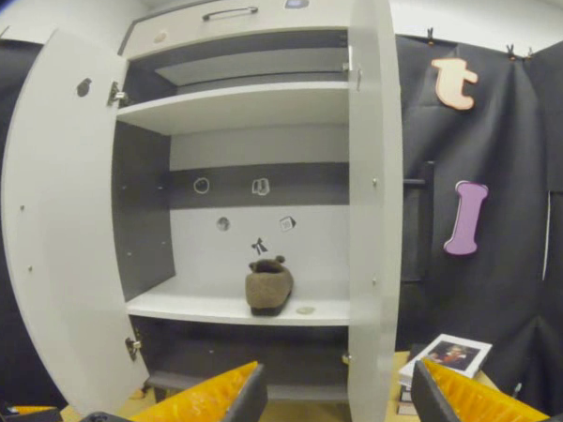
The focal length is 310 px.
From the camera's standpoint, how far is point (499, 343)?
868 millimetres

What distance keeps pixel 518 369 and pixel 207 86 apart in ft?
5.640

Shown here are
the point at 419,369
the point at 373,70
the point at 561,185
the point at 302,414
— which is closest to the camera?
the point at 419,369

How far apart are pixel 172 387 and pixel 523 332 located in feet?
4.205

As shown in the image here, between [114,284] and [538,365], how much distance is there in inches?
59.10

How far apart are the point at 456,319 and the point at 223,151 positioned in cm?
105.2

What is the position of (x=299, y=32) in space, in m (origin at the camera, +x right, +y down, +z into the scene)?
(0.014, -0.400, 0.489)

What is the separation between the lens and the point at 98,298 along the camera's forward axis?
457 millimetres

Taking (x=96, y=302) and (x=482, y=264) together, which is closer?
(x=96, y=302)

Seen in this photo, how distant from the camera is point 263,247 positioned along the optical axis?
80.0 cm

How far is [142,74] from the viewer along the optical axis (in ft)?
1.889

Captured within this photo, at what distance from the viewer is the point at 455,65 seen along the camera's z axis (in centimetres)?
92.8

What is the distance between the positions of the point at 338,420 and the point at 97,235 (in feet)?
2.172

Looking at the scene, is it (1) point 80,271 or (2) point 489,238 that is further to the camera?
(2) point 489,238

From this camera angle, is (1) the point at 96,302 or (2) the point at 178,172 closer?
(1) the point at 96,302

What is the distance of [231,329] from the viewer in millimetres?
791

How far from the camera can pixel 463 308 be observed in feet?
3.031

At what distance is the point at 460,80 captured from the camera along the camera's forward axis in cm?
92.6

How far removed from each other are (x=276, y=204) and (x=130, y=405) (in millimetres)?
734

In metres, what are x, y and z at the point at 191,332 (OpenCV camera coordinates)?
(-0.278, 0.388, 0.790)

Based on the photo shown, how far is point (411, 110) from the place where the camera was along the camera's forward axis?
976 millimetres

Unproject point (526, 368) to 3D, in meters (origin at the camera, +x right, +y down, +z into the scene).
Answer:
(1.040, 0.750, 0.794)

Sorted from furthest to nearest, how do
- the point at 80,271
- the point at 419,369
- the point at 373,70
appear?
the point at 80,271 → the point at 373,70 → the point at 419,369
